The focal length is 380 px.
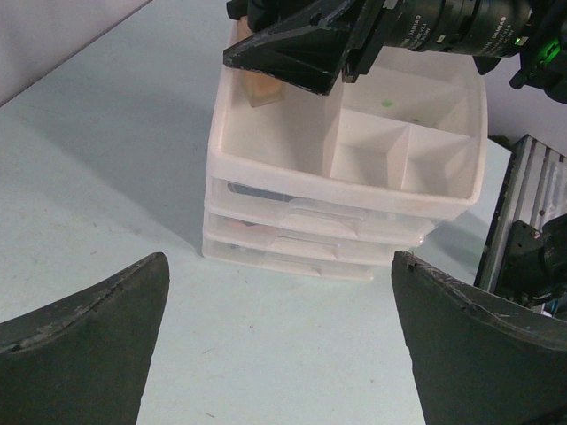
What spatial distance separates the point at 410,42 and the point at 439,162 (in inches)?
5.73

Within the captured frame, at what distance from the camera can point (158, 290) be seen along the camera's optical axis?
5.38 inches

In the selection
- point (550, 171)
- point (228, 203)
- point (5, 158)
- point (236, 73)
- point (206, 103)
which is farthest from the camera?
point (550, 171)

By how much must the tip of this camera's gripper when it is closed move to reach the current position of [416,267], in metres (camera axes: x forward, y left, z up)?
(-0.028, -0.044, 0.001)

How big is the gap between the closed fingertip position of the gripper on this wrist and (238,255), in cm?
34.9

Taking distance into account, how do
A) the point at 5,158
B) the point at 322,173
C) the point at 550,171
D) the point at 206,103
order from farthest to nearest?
1. the point at 550,171
2. the point at 206,103
3. the point at 5,158
4. the point at 322,173

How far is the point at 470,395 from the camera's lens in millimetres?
86

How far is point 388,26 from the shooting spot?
0.756 ft

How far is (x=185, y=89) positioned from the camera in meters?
0.607

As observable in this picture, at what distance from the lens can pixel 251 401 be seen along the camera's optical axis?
42.6 centimetres

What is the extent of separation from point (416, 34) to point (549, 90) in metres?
0.102

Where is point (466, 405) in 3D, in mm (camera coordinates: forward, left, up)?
(89, -43, -45)

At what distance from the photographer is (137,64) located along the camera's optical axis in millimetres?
611

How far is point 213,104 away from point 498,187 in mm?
507

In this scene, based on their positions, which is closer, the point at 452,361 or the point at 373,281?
the point at 452,361

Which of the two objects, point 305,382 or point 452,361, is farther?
point 305,382

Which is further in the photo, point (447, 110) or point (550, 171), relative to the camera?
point (550, 171)

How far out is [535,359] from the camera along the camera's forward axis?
0.064 metres

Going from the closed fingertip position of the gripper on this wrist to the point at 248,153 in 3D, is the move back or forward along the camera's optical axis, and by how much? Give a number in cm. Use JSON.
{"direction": "forward", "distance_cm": 17.7}

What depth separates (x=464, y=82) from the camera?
0.358 meters

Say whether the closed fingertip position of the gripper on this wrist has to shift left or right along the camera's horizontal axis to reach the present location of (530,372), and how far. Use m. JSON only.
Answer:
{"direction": "right", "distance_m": 0.044}

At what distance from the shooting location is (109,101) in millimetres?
566

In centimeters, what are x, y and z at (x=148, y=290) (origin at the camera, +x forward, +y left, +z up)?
(12.7, 4.5, -2.6)

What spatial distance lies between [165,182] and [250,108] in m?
0.229

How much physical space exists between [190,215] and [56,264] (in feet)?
0.553

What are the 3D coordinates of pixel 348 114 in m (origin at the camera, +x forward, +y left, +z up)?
(0.317, -0.054, 0.082)

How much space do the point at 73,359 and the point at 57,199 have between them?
471 mm
